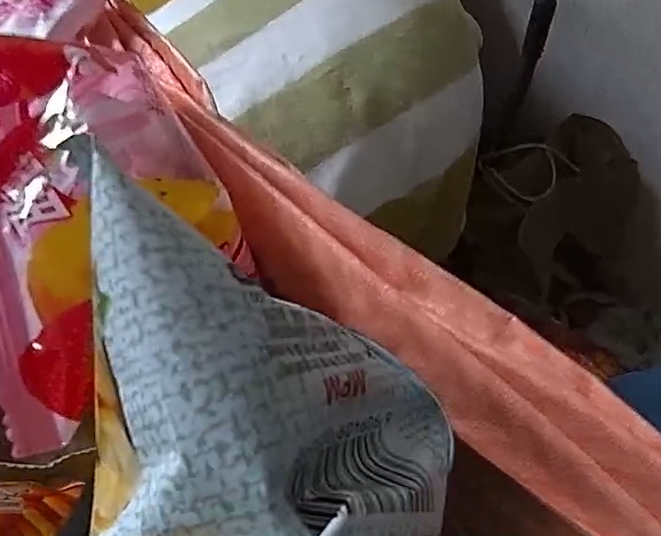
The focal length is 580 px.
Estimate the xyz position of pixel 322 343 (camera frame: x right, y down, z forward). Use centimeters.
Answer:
(-0.1, 1.2, 9.1)

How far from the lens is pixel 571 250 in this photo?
0.86m

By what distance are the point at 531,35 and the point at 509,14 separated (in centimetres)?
19.7

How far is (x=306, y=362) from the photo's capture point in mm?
87

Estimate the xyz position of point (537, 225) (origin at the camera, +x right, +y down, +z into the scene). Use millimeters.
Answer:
(282, -64, 751)

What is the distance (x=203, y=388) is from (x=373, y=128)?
0.47 m

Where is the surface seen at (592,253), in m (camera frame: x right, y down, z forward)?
(0.409, -0.033, 0.837)

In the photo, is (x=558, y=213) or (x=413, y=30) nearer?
(x=413, y=30)

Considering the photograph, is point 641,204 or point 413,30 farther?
point 641,204

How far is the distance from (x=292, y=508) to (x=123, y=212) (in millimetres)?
49

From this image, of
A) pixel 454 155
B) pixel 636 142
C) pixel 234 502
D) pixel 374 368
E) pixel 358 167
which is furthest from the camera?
pixel 636 142

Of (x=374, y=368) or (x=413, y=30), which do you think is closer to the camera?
(x=374, y=368)

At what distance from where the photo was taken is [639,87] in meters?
0.62

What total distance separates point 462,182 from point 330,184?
0.624 ft

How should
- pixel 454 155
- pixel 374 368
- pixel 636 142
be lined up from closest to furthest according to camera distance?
pixel 374 368 < pixel 454 155 < pixel 636 142

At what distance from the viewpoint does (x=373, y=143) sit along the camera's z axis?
20.52 inches

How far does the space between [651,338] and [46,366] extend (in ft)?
2.97

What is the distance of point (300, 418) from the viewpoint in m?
0.08

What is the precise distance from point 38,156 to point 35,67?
0.098 feet

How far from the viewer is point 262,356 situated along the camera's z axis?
0.270ft

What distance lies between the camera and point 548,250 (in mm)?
798

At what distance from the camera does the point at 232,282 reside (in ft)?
0.27

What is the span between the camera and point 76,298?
0.349 feet
